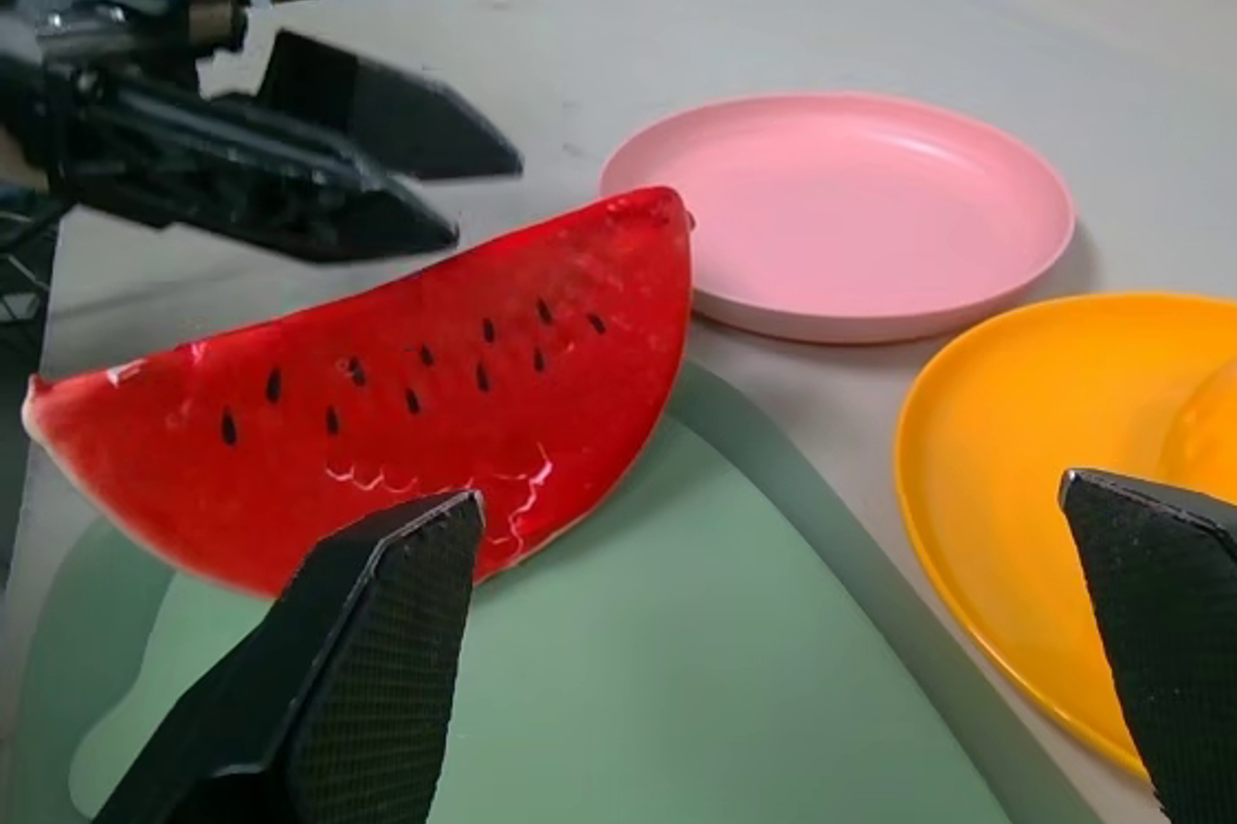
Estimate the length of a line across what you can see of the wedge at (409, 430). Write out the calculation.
Real size ≈ 14.2 cm
Edge pixels: (116, 522), (685, 345)
Size in pixels = sqrt((685 - 116)^2 + (522 - 345)^2) = 596 px
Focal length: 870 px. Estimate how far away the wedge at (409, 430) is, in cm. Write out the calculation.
Distance = focal length * real size / size in pixels = 870 * 14.2 / 596 = 20.7 cm
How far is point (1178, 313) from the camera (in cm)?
29.3
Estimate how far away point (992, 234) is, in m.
0.35
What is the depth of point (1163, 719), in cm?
8.2
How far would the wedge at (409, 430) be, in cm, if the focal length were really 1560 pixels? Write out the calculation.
Distance = focal length * real size / size in pixels = 1560 * 14.2 / 596 = 37.2 cm
